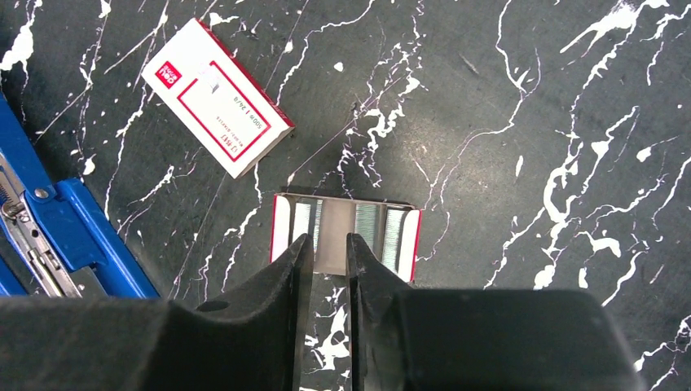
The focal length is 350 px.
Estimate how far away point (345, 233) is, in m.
0.180
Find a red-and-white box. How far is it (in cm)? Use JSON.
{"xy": [195, 75], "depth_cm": 16.9}
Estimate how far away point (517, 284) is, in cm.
18.6
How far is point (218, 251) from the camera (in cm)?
19.5
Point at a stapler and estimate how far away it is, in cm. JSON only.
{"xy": [63, 238], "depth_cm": 17.4}
